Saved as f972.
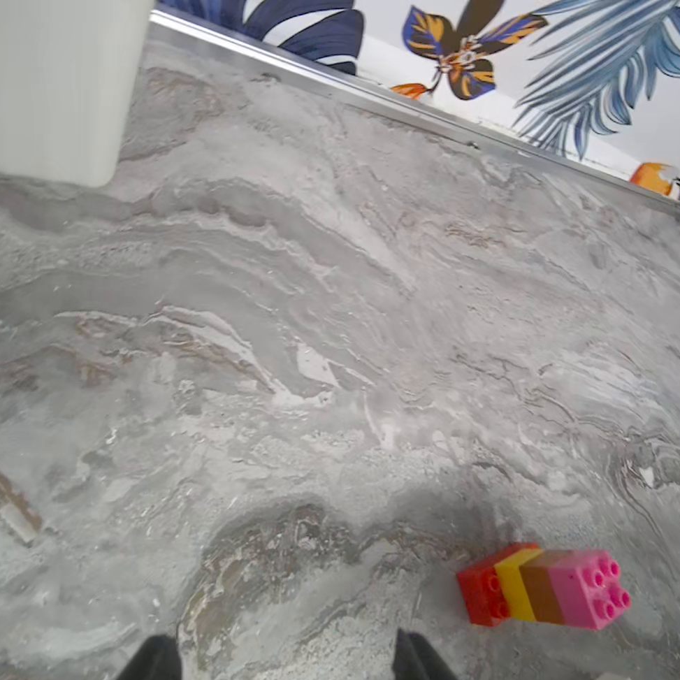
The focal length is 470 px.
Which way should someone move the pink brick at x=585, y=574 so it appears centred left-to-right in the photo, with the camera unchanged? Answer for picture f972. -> left
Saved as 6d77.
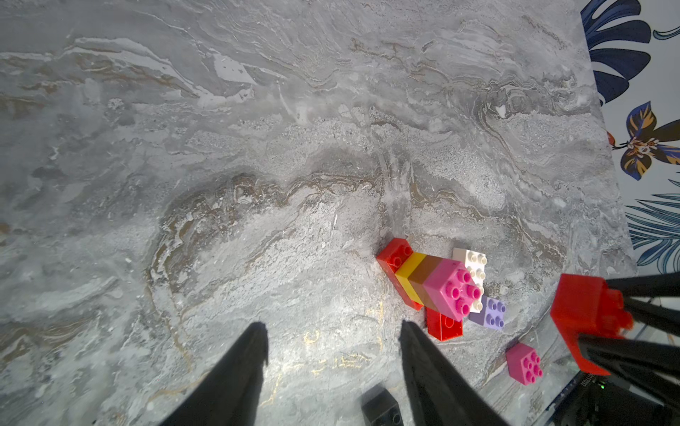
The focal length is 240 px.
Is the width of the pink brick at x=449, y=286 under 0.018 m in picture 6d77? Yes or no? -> No
